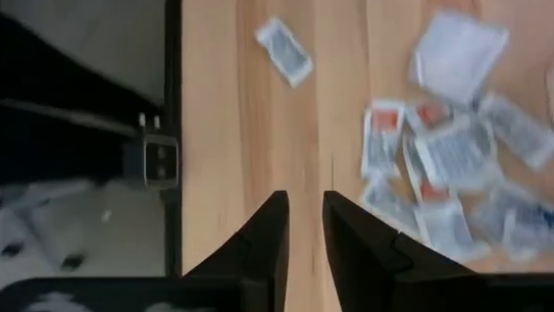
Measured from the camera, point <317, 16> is 12 in away.
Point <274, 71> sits 12 in from the camera.
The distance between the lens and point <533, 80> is 10 in.
